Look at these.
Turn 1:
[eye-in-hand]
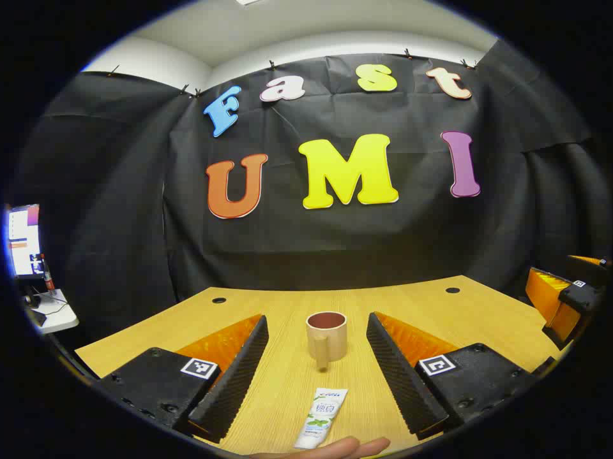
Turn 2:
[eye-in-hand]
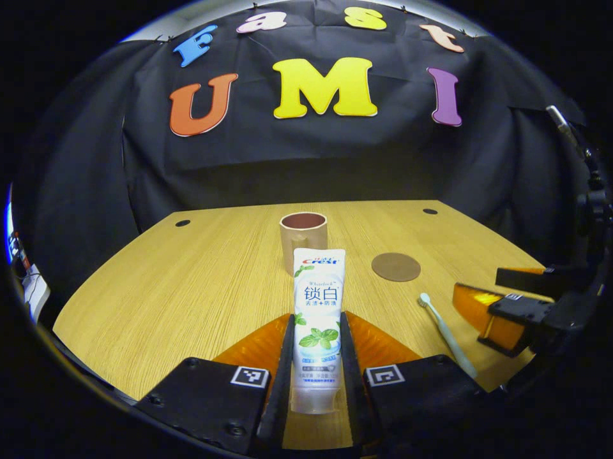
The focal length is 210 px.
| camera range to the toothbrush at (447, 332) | 6.6 inches. |
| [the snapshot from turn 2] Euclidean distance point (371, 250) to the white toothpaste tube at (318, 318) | 10.9 inches. |
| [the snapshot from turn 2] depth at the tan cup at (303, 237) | 11.3 inches. |
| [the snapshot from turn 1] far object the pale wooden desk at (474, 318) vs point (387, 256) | Point (387, 256). |
